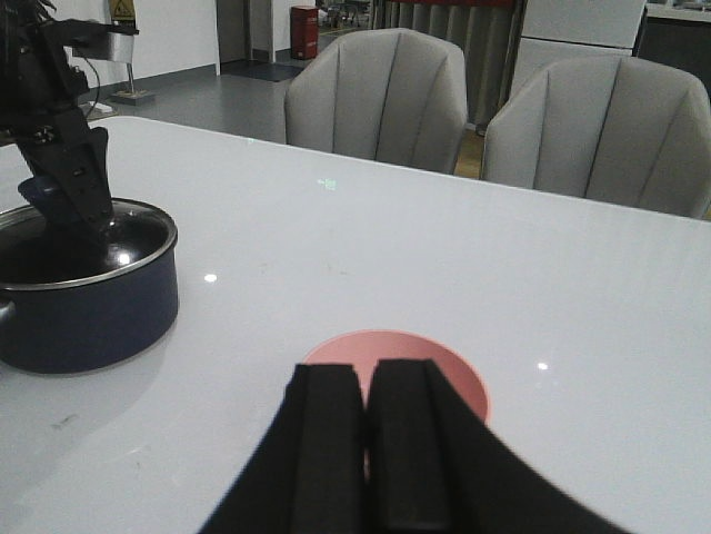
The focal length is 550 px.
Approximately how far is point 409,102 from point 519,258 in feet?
2.693

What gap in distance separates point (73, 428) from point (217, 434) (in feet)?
0.338

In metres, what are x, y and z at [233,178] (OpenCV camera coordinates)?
(-0.188, -0.120, 0.870)

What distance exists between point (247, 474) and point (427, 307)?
0.501m

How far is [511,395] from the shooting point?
0.459 meters

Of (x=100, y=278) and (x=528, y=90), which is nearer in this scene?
(x=100, y=278)

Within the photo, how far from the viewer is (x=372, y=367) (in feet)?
1.408

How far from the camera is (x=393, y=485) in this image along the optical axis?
0.262ft

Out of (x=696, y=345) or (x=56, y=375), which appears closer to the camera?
(x=56, y=375)

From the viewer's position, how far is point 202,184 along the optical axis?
0.840m

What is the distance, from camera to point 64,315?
41.7 cm

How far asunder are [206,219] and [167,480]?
0.417 meters

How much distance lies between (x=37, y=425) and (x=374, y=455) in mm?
401

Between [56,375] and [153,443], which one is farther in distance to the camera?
[56,375]

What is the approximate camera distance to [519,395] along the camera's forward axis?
0.460m

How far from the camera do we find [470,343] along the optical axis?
20.44 inches

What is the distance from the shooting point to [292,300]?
1.854 ft

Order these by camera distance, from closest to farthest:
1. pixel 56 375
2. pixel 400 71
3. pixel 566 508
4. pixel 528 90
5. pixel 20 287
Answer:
pixel 566 508 → pixel 20 287 → pixel 56 375 → pixel 528 90 → pixel 400 71

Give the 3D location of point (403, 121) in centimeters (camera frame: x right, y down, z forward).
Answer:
(13.3, -34.1, 141.5)

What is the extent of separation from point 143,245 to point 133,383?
0.369 ft

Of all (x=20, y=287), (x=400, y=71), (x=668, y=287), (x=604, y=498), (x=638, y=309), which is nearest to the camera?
(x=604, y=498)

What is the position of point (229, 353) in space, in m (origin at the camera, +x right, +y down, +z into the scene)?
(-0.109, 0.088, 0.487)

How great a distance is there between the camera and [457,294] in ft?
1.960
